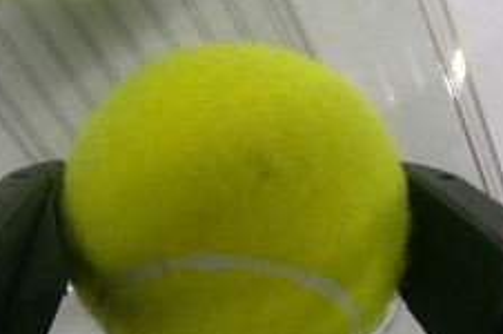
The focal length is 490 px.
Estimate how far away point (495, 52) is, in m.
0.161
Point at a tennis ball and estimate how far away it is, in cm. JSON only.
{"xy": [234, 197], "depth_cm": 8.4}
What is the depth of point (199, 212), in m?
0.084
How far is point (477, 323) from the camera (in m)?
0.082
